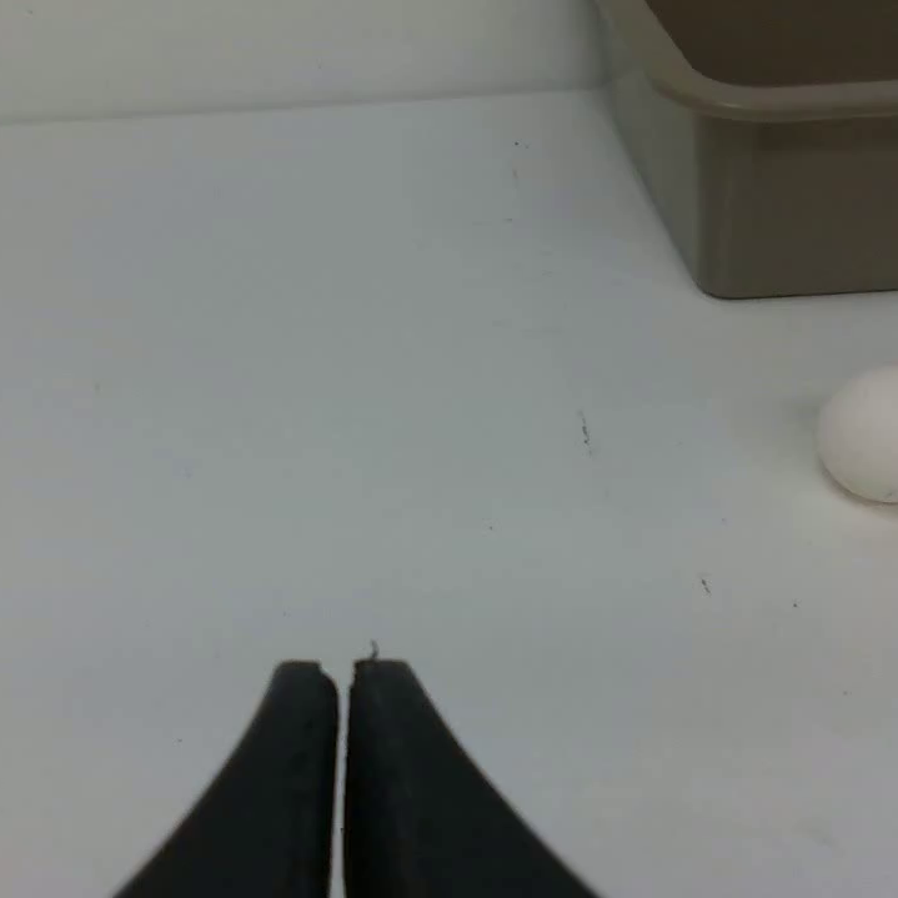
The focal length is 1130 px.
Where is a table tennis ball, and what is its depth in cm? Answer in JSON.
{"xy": [892, 427], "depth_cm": 32.4}
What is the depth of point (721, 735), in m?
0.28
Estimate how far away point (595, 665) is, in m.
0.29
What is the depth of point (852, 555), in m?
0.32
